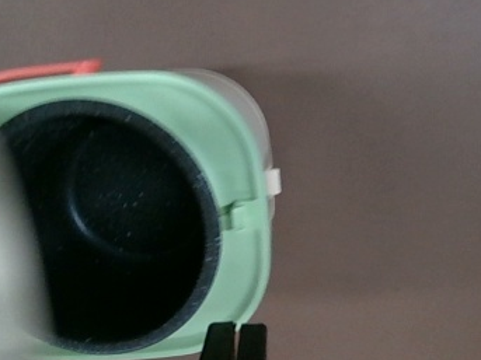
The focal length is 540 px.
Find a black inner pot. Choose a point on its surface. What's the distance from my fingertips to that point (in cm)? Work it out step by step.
Where the fingertips would meet: pixel (241, 339), depth: about 15.5 cm
Black inner pot: pixel (118, 195), depth: about 31.1 cm
Forward = object depth - fingertip depth = 31.1 - 15.5 = 15.6 cm
Right of the fingertips: about -8.1 cm
Down from the fingertips: about -2.9 cm
Total distance = sqrt(forward^2 + right^2 + down^2) = sqrt(15.6^2 + (-8.1)^2 + (-2.9)^2) = 17.8 cm
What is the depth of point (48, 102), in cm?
25.5
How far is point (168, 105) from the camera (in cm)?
25.9
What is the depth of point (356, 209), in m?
0.45
